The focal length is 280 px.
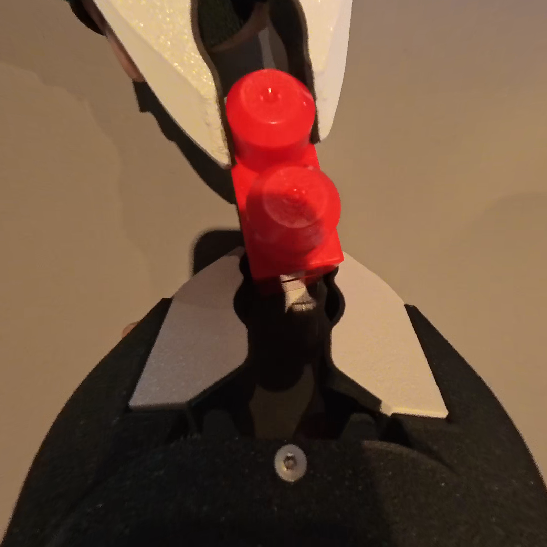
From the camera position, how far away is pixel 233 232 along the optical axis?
15.1 cm

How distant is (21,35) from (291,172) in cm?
21.7

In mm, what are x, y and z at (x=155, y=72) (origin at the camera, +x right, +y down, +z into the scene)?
(-33, -57, 80)

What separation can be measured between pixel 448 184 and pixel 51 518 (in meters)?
0.20

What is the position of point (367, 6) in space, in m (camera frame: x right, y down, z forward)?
(0.064, -0.182, 0.181)

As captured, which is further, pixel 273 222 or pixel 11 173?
pixel 11 173

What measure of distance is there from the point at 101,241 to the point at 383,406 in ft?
0.50

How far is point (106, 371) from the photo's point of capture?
0.236 feet

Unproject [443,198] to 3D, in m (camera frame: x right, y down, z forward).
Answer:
(0.100, -0.044, 0.156)

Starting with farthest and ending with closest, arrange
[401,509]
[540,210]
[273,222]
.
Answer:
[540,210] > [273,222] > [401,509]

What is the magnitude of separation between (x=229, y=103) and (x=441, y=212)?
0.438 ft

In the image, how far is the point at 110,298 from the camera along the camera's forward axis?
0.474 feet

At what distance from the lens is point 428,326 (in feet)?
0.28

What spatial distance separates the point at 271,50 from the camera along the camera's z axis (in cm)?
17.3

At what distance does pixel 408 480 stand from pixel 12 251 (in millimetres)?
191

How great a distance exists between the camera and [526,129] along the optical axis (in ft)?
0.54

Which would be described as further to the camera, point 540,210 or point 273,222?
point 540,210

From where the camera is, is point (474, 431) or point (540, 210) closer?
point (474, 431)

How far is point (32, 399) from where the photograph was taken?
13.5 centimetres

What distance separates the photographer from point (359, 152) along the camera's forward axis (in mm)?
161

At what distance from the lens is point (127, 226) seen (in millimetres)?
151

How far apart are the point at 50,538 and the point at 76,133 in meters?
0.18

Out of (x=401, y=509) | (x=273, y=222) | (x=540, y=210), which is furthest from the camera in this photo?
(x=540, y=210)
